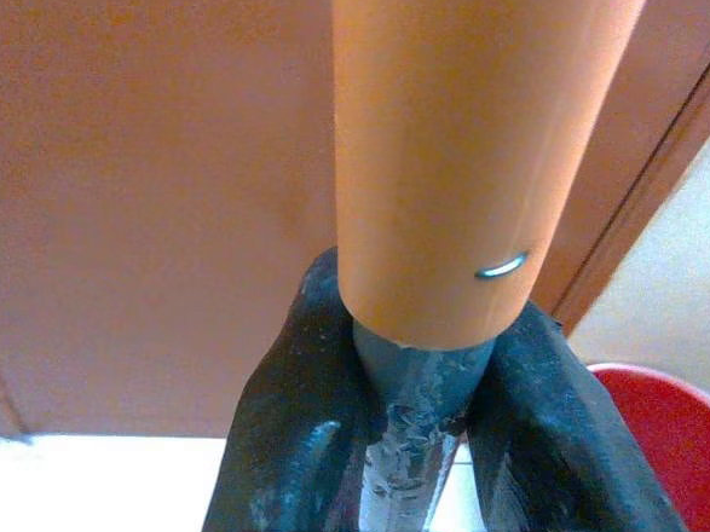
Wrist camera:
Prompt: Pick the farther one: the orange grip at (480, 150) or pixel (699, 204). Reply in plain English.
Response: Pixel (699, 204) is the more distant one.

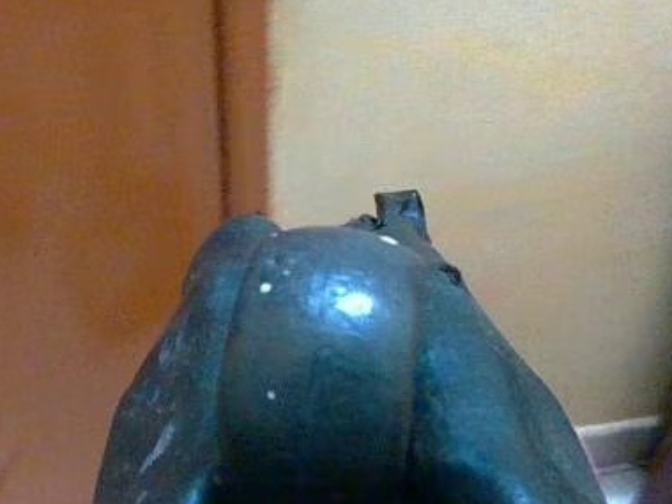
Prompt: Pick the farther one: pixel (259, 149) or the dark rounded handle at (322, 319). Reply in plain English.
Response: Pixel (259, 149) is the more distant one.

